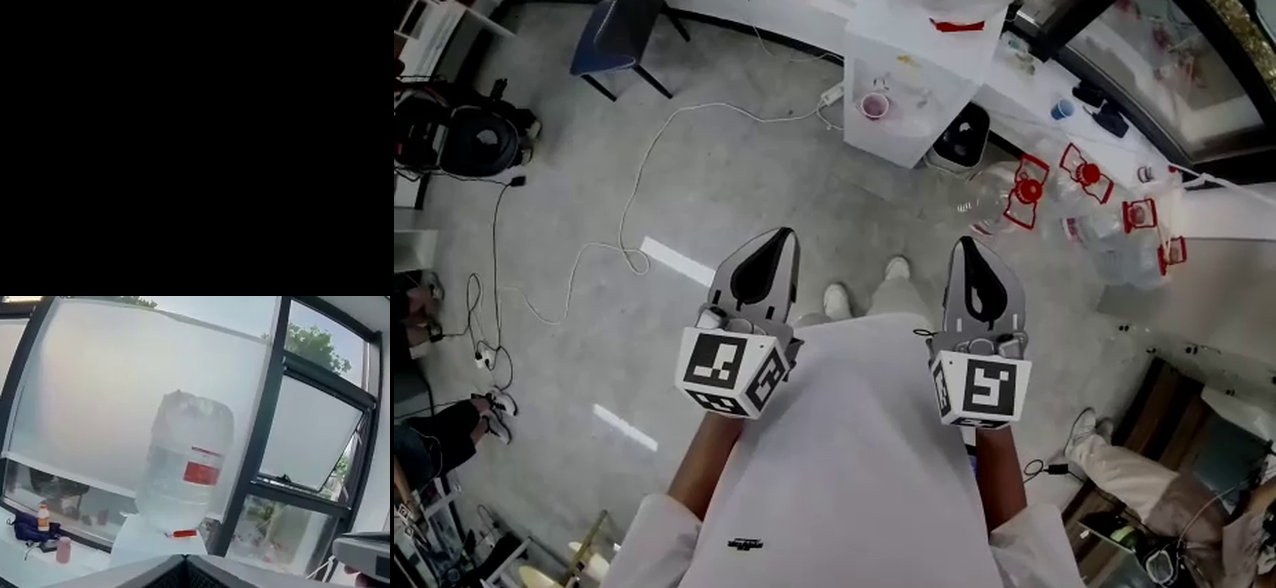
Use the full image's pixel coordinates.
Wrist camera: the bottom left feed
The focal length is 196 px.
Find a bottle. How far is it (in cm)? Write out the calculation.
Position in the image: (184, 453)
Edge pixels: (160, 530), (204, 398)
Apparent size = √((204 − 160)² + (530 − 398)²) = 139 px
True size ≈ 41.7 cm
Distance = focal length × true size ÷ apparent size = 196 × 41.7 ÷ 139 = 58.8 cm
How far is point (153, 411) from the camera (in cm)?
117.0
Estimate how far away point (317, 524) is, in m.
1.315
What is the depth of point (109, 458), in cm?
117.7
